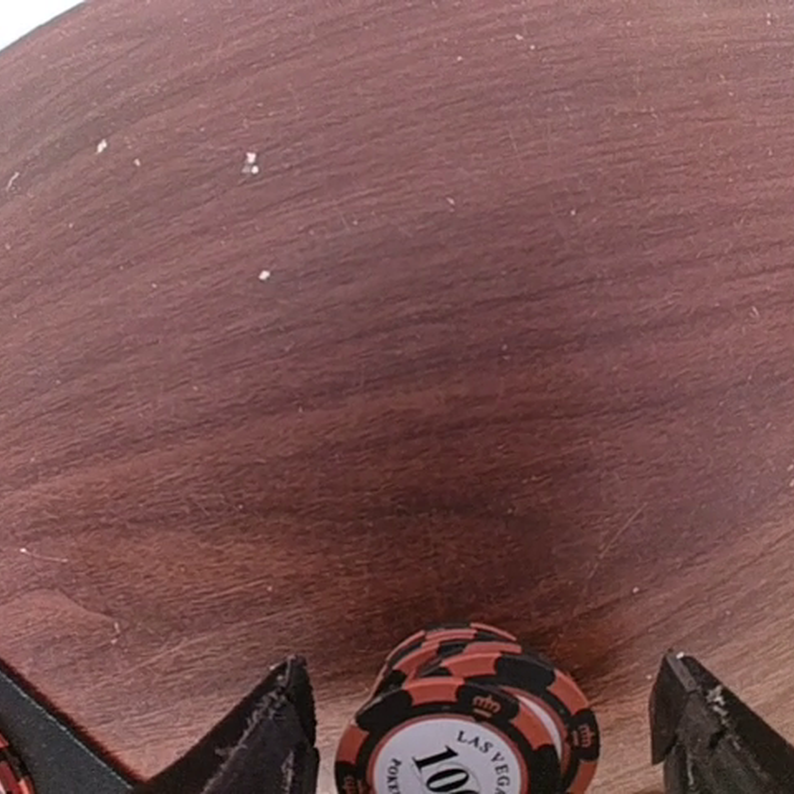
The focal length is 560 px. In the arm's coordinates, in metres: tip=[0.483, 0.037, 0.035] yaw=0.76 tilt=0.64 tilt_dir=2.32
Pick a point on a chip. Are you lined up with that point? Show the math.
Chip: at (432, 735)
Spot straight below the gripper: (488, 693)
Gap right in the image ≈ -0.009 m
Gap up in the image ≈ -0.005 m
Image right, in the arm's axes = (cos(yaw), sin(yaw)) = (cos(0.76), sin(0.76)) = (0.725, 0.689)
Image up, in the arm's axes = (-sin(yaw), cos(yaw)) = (-0.689, 0.725)
Move = gap right · image right + gap up · image up = -0.009 · (0.725, 0.689) + (-0.005) · (-0.689, 0.725) = (-0.003, -0.010) m
New position = tip + move = (0.483, 0.037) + (-0.003, -0.010) = (0.480, 0.027) m
Distance to move = √((-0.003)² + (-0.010)²) = 0.010 m
Lined up (within 0.02 m)? 0.010 < 0.02, so yes
